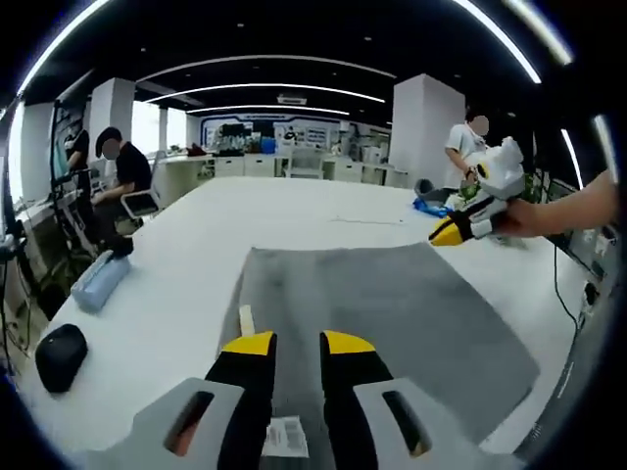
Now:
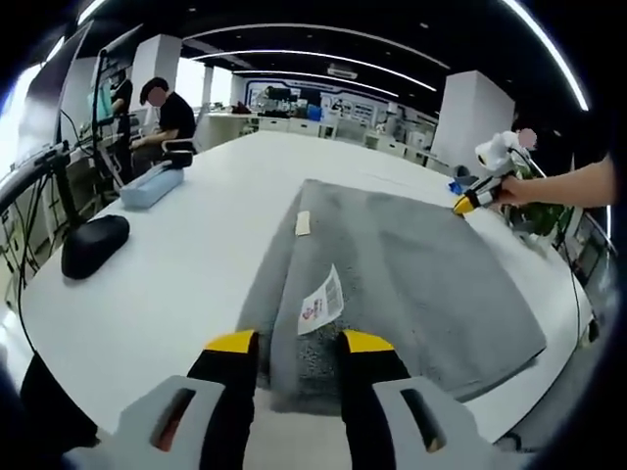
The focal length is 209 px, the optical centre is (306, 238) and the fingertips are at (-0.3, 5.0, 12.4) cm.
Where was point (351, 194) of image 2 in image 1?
[299, 261]
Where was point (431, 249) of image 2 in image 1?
[396, 305]
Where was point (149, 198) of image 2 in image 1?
[98, 298]
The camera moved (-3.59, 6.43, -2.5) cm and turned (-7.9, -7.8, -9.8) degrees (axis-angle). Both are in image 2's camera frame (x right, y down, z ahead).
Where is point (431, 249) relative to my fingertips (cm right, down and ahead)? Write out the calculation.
In image 1: (396, 305)
Lens distortion: too large to triangulate
Depth by eye ~ 22.3 cm
Right of the camera ~ 15.3 cm
Down from the camera ~ 1.3 cm
From the fingertips = (right, down, depth) - fingertips = (15.3, 1.3, 22.3) - (-0.3, 5.0, 12.4) = (15.6, -3.7, 9.9) cm
Between the fingers? no
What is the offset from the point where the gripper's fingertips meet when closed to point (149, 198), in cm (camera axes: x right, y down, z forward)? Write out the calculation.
In image 1: (98, 298)
Lens distortion: too large to triangulate
Depth by eye ~ 22.4 cm
Right of the camera ~ -21.9 cm
Down from the camera ~ -5.6 cm
From the fingertips = (right, down, depth) - fingertips = (-21.9, -5.6, 22.4) - (-0.3, 5.0, 12.4) = (-21.6, -10.6, 10.0) cm
Between the fingers? no
